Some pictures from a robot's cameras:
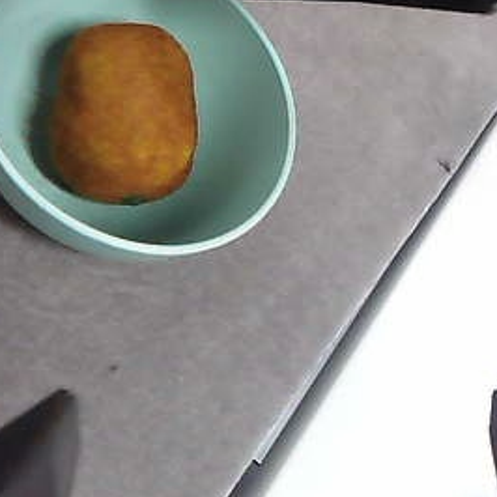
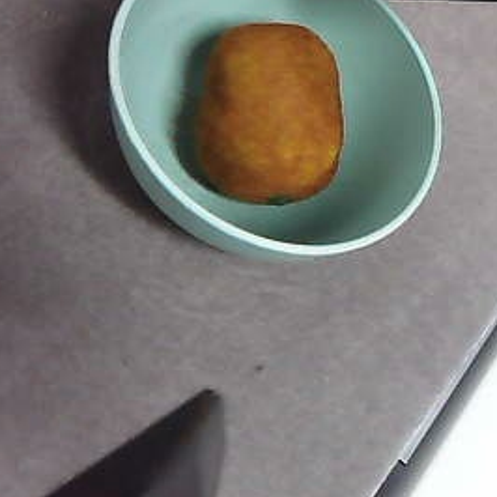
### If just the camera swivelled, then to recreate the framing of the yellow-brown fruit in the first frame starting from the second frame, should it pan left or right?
right

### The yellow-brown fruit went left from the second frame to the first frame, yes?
yes

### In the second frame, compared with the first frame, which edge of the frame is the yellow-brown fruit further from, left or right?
left

